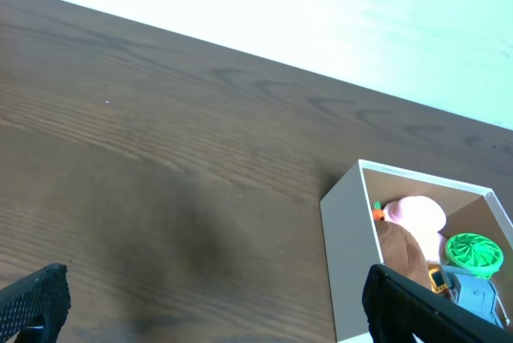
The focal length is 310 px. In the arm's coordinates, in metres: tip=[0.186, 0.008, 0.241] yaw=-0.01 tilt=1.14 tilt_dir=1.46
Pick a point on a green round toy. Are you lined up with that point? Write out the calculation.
Green round toy: at (473, 252)
Spot straight below the gripper: below the picture
Gap right in the picture ≈ 0.343 m
Gap up in the picture ≈ 0.114 m
Picture right, in the arm's axes = (cos(yaw), sin(yaw)) = (cos(-0.01), sin(-0.01)) = (1.000, -0.010)
Picture up, in the arm's axes = (-sin(yaw), cos(yaw)) = (0.010, 1.000)
Move = gap right × picture right + gap up × picture up = 0.343 × (1.000, -0.010) + 0.114 × (0.010, 1.000) = (0.344, 0.111) m
Goal = tip + move = (0.186, 0.008) + (0.344, 0.111) = (0.530, 0.119) m
Length of the move = √(0.344² + 0.111²) = 0.361 m
Lined up (within 0.02 m)? 0.361 ≥ 0.02, so no
